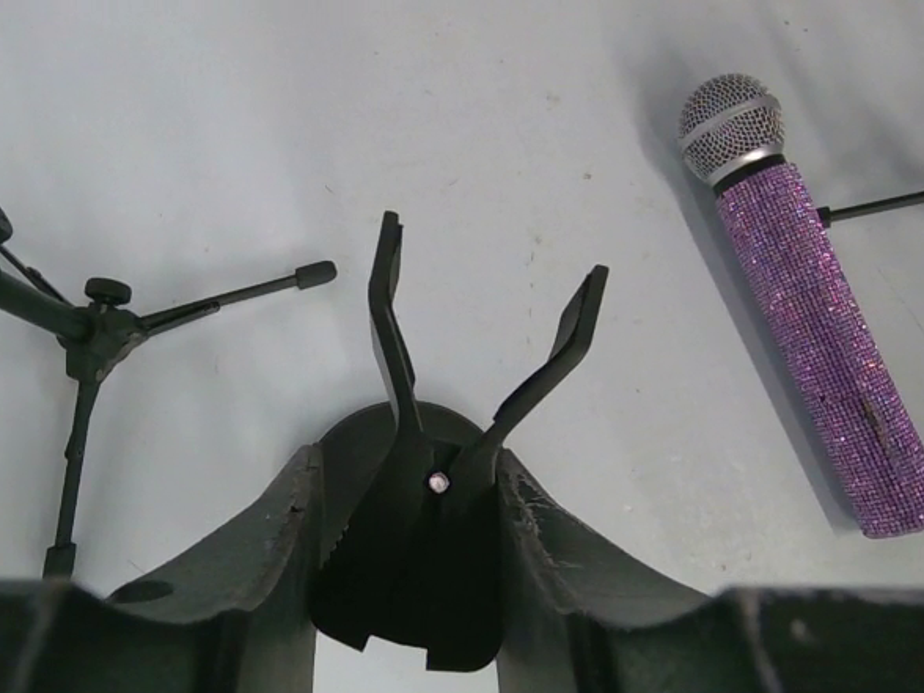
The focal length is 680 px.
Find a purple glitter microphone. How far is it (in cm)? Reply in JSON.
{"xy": [729, 137], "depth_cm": 33.4}
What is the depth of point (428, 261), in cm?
37.1
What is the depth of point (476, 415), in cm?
35.3
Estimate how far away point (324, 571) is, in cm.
11.3
